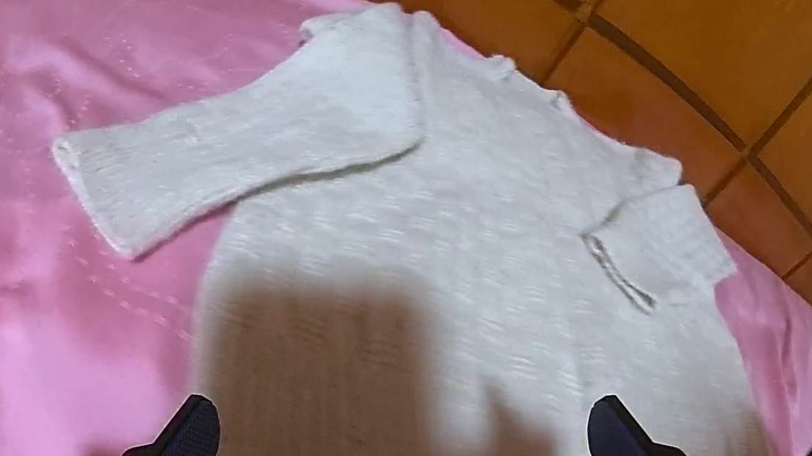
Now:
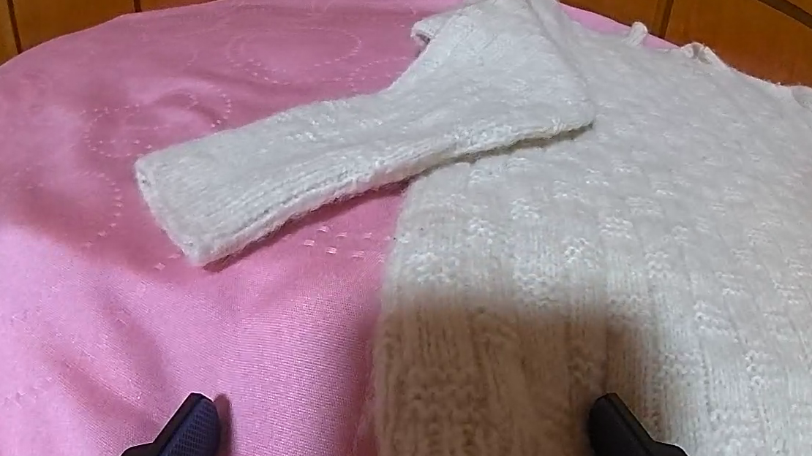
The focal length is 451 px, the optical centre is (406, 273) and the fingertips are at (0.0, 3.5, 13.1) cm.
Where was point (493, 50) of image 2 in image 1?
[350, 66]
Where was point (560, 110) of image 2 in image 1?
[389, 140]
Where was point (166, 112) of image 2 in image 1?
[31, 95]
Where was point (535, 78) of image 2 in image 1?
[376, 101]
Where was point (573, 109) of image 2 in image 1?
[400, 137]
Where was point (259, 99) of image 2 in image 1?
[114, 97]
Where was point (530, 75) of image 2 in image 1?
[374, 97]
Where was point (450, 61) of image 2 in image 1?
[312, 70]
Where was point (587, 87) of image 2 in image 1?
[424, 110]
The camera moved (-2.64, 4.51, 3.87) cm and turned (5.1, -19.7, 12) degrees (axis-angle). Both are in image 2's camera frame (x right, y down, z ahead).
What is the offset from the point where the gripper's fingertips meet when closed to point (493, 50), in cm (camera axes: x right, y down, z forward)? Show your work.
Same point in image 1: (350, 66)
Lens distortion: too large to triangulate
Estimated depth ≈ 28.6 cm
Right of the camera ≈ 6.2 cm
Down from the camera ≈ -15.7 cm
Offset = (right, down, depth) − fingertips = (6.2, -15.7, 28.6) − (0.0, 3.5, 13.1) = (6.2, -19.2, 15.5) cm
Between the fingers? no
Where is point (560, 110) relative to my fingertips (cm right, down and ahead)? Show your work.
Same point in image 1: (389, 140)
Lens distortion: too large to triangulate
Estimated depth ≈ 23.5 cm
Right of the camera ≈ 8.8 cm
Down from the camera ≈ -9.3 cm
Offset = (right, down, depth) − fingertips = (8.8, -9.3, 23.5) − (0.0, 3.5, 13.1) = (8.8, -12.8, 10.4) cm
Between the fingers? no
